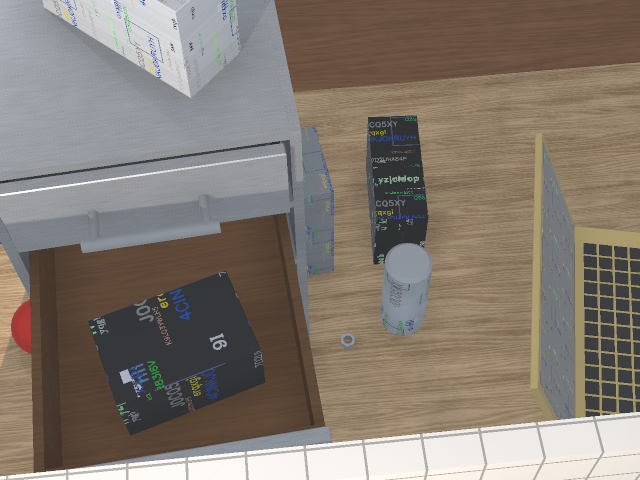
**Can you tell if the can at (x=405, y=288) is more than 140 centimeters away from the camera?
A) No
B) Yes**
A

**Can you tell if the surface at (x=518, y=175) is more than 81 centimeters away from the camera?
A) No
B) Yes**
B

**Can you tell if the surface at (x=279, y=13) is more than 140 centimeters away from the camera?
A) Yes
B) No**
A

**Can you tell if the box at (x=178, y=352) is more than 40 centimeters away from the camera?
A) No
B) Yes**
B

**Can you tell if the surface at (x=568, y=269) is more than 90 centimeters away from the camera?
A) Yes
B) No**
A

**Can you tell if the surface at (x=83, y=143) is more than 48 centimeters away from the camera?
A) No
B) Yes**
B

